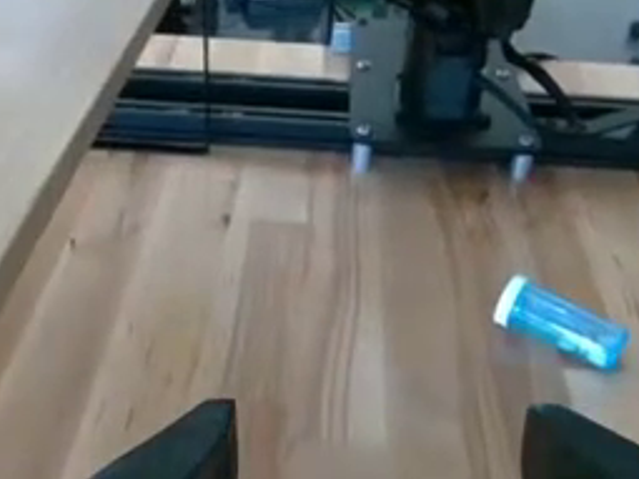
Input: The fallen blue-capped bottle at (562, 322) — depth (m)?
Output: 0.396 m
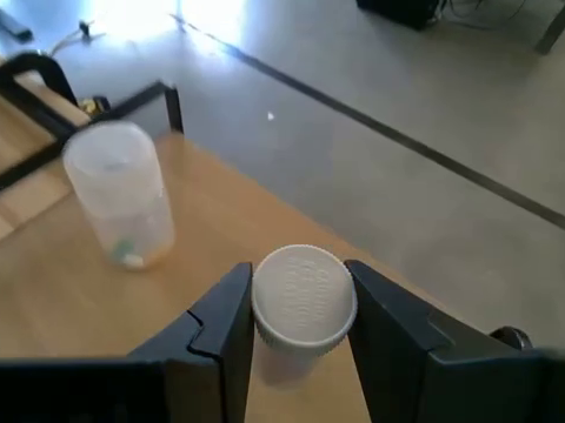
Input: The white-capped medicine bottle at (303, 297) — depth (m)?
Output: 0.092 m
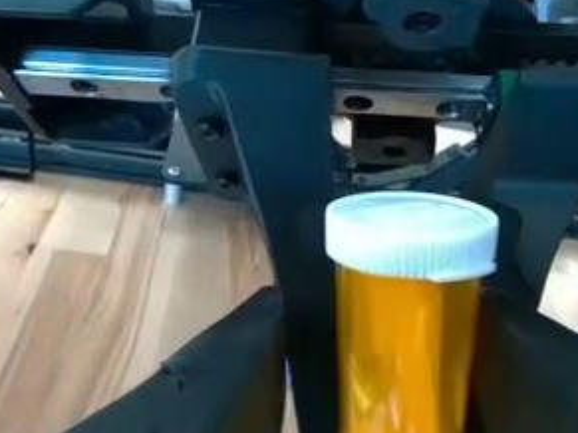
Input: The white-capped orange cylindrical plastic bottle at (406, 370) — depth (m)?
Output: 0.095 m
